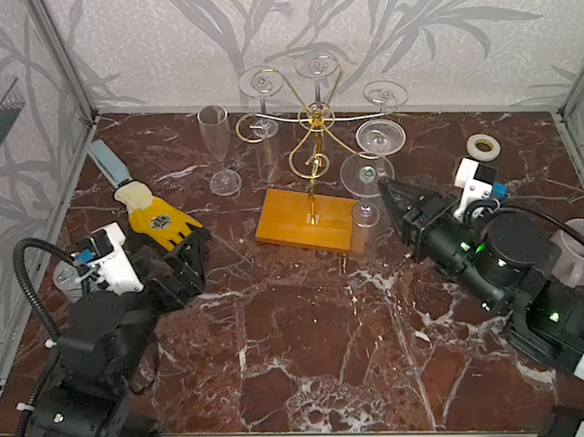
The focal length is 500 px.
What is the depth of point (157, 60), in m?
1.168
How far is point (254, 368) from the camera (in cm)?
85.1
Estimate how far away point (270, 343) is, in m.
0.880
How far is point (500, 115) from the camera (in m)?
1.244
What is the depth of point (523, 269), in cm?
49.5
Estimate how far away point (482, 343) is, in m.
0.879
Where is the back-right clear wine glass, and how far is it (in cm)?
(387, 96), 80.2 cm
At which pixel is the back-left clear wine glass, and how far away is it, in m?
(261, 83), 0.801 m
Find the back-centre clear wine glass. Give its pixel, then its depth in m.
(316, 65), 0.827 m
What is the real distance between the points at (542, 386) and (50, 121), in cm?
110.5
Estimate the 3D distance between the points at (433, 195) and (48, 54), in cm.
90.4
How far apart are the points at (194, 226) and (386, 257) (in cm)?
38.4
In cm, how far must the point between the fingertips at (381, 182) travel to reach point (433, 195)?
7.5
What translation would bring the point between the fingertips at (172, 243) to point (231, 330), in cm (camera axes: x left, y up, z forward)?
-6.2, -18.4, 16.3
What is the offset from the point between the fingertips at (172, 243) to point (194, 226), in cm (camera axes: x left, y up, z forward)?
2.8, -1.4, 27.4
